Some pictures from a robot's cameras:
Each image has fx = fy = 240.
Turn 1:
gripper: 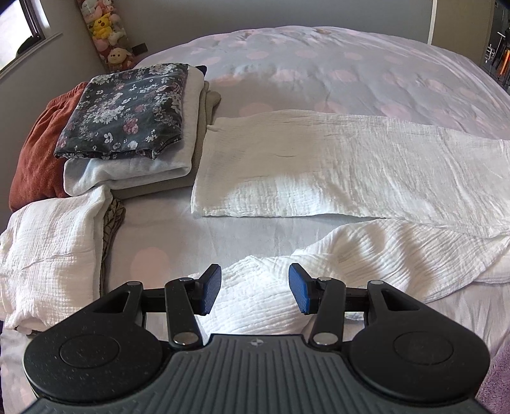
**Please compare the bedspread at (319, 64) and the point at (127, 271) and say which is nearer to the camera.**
point at (127, 271)

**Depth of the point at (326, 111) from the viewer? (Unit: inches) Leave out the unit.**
16.9

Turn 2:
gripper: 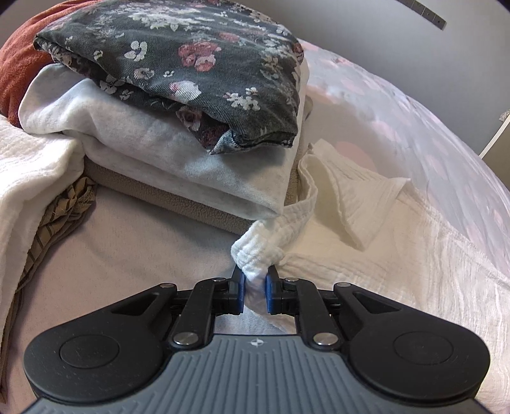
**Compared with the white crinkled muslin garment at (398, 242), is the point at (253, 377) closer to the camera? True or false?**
True

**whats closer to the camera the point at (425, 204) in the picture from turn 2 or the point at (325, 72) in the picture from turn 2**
point at (425, 204) in the picture from turn 2

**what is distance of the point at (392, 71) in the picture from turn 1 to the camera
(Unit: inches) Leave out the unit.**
20.5

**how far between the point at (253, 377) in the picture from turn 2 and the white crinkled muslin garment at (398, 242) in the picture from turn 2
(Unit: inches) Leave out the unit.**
9.7

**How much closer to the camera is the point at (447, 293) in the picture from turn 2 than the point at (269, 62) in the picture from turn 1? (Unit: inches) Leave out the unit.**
14.5

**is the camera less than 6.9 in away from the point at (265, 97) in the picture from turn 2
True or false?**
True

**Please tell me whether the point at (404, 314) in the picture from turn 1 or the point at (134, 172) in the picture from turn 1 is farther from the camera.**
point at (134, 172) in the picture from turn 1

